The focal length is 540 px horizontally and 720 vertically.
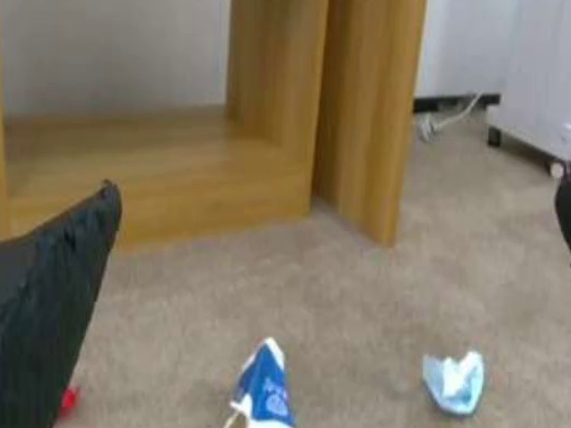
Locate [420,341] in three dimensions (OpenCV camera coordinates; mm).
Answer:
(204, 146, 809)

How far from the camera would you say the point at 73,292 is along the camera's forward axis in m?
0.10

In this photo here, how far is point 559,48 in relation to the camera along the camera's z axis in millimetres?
1463

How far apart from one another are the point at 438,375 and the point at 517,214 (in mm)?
685

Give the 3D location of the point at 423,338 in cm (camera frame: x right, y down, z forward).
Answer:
(20.8, 14.3, 81.4)

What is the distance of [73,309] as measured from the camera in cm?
10.2

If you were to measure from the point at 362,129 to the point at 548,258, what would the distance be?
1.441ft

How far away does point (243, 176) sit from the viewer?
1027 mm

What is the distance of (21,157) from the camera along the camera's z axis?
0.96m

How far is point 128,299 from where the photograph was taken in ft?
2.66

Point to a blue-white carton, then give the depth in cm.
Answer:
(261, 407), 61.2 cm

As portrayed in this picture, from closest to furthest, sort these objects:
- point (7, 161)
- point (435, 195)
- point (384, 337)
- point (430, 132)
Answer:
point (384, 337) < point (7, 161) < point (435, 195) < point (430, 132)

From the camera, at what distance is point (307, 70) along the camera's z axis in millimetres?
1047

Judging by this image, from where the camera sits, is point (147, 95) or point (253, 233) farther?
point (147, 95)

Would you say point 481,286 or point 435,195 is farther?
point 435,195

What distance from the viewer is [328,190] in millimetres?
1170

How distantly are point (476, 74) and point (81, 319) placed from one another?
2.12 m

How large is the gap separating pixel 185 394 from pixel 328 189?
0.58m
